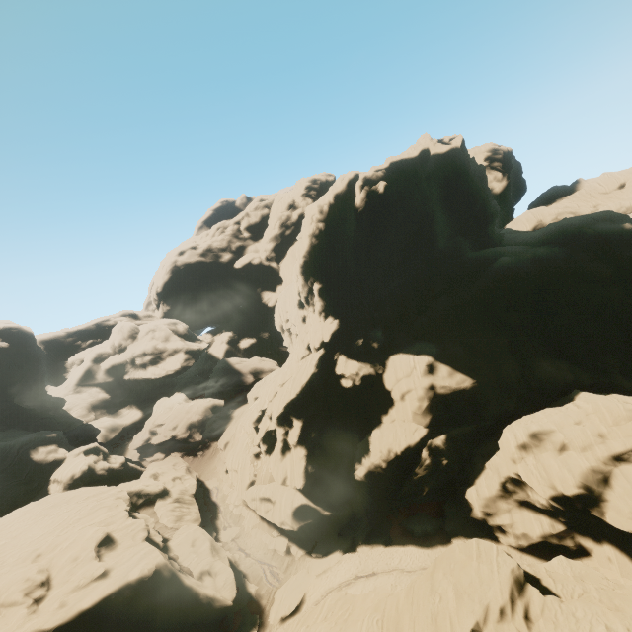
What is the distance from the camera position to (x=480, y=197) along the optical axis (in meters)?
49.8

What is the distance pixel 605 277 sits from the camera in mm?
36781

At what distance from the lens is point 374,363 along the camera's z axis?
40531mm

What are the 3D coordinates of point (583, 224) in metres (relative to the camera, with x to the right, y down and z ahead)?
(36.01, -12.31, 42.59)

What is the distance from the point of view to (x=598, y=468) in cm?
2464

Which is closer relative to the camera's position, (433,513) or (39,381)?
(433,513)

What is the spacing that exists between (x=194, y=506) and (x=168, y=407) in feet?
107

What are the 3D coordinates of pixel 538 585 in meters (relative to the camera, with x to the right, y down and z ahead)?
(10.87, 13.14, 15.43)

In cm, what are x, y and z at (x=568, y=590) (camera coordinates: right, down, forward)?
(1191, 1294, 1492)

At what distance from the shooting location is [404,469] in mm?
36062

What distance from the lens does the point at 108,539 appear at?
31641 mm

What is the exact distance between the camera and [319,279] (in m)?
43.7

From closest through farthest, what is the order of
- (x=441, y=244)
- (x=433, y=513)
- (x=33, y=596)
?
(x=33, y=596)
(x=433, y=513)
(x=441, y=244)

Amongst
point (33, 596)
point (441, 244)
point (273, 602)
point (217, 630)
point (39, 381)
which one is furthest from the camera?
point (39, 381)

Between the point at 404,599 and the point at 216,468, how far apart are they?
46189 mm

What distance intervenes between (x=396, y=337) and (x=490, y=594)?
30.6 metres

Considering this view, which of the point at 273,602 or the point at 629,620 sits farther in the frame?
the point at 273,602

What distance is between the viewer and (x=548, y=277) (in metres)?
40.6

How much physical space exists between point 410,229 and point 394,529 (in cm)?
3722

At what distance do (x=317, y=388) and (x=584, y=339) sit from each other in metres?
31.6

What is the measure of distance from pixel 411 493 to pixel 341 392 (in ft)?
44.4

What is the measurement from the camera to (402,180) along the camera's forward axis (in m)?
42.6

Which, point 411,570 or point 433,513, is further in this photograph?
point 433,513
